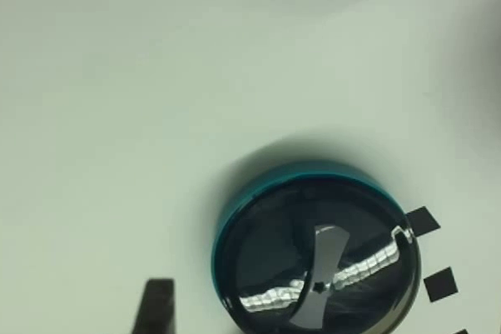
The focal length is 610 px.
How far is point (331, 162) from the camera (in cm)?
34.1
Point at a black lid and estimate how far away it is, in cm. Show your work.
Position in the image: (317, 270)
Edge pixels: (225, 306), (410, 229)
Apparent size = sqrt((410 - 225)**2 + (306 - 229)**2) = 200 px
Physical size ~ 11.1 cm
Depth = focal length * physical size / apparent size = 610 * 11.1 / 200 = 33.9 cm
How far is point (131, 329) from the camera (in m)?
0.397
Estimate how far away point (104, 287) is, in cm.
38.3
